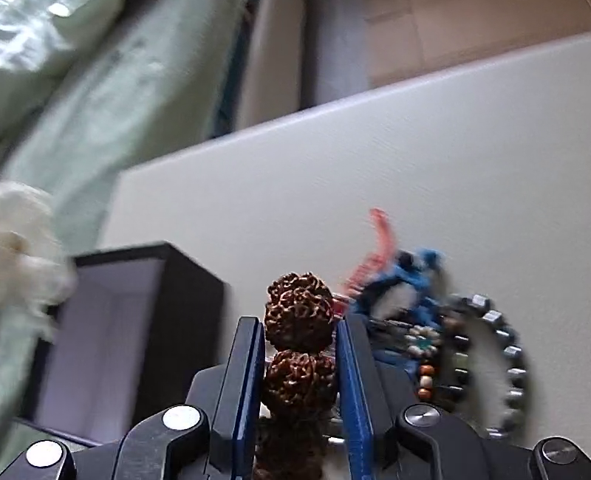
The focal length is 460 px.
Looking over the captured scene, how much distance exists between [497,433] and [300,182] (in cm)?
18.7

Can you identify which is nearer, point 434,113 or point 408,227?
point 408,227

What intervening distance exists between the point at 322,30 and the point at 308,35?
0.141 feet

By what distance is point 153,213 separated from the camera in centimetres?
34.3

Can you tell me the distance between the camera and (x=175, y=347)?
0.225 meters

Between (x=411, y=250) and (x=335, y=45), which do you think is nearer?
(x=411, y=250)

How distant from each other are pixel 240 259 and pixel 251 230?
2.0 cm

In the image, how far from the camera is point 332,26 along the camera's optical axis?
3.678ft

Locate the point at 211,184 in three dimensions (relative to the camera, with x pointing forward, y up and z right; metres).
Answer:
(0.325, 0.040, -0.061)

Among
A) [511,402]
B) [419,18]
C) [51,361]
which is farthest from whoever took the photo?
[419,18]

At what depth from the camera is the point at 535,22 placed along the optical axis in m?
0.793

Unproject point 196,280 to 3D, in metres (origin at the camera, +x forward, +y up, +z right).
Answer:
(0.247, -0.023, -0.055)

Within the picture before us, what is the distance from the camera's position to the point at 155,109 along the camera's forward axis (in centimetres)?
46.9

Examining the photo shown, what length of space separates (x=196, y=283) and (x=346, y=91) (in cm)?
82.6

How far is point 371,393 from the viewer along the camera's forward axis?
8.5 cm

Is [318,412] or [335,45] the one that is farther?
[335,45]

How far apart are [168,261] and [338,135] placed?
135 mm

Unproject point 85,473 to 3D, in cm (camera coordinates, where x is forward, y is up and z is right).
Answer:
(6.6, -4.1, -3.7)

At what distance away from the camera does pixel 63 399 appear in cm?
25.0

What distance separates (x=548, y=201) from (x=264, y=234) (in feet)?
0.539

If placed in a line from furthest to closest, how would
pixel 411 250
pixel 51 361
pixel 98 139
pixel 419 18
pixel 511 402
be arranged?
pixel 419 18, pixel 98 139, pixel 51 361, pixel 411 250, pixel 511 402

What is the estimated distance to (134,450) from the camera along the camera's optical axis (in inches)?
2.70

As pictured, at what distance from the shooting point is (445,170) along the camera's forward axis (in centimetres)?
23.6
